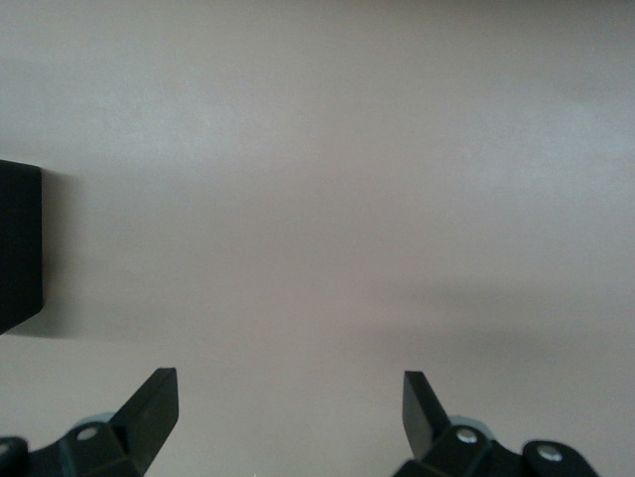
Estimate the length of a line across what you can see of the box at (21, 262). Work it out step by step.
Real size ≈ 21.7 cm
Opposite edges: (21, 164), (21, 322)
Size in the image = 322 - 164 = 158 px
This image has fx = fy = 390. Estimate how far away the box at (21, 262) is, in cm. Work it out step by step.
Distance from the camera = focal length × real size / size in the image = 390 × 21.7 / 158 = 53.6 cm
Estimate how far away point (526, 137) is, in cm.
54.5
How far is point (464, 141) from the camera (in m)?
0.55
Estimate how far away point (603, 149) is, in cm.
54.6
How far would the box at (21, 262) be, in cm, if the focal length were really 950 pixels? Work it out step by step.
Distance from the camera = focal length × real size / size in the image = 950 × 21.7 / 158 = 130.5 cm
